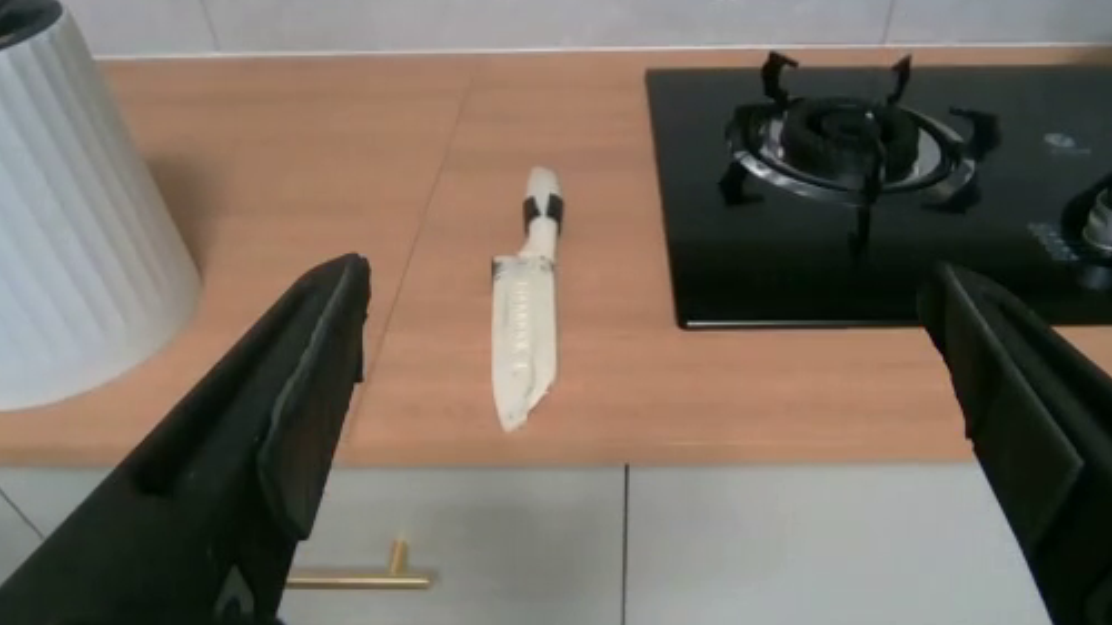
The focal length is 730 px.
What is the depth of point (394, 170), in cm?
63.0
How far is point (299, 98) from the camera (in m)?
0.727
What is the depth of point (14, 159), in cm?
37.4
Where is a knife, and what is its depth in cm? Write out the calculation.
Position in the image: (525, 328)
Edge pixels: (495, 297), (553, 300)
Apparent size = sqrt((553 - 495)**2 + (300 - 297)**2) = 58 px
Physical size ~ 3.9 cm
Depth = focal length * physical size / apparent size = 730 * 3.9 / 58 = 49.1 cm
